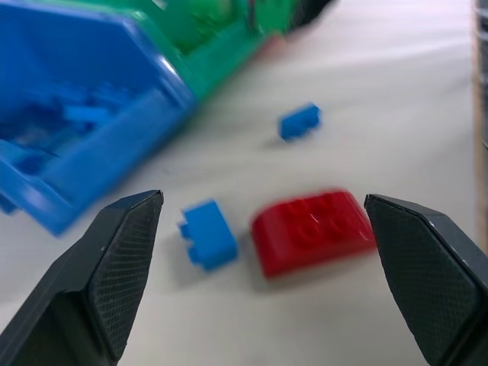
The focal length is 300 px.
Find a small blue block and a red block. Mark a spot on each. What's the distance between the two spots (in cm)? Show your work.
Small blue block: at (214, 248), depth ≈ 14.7 cm
Red block: at (306, 232), depth ≈ 14.3 cm
Difference in the image plane ≈ 4.5 cm
Depth difference = 14.7 − 14.3 = 0.4 cm
Straight-line distance = √(difference in the image plane² + depth difference²) = √(4.5² + 0.4²) = 4.5 cm
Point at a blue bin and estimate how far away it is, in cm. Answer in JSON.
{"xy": [92, 98], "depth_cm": 22.4}
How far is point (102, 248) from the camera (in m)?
0.064
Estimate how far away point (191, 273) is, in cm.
15.0
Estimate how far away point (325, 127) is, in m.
0.221
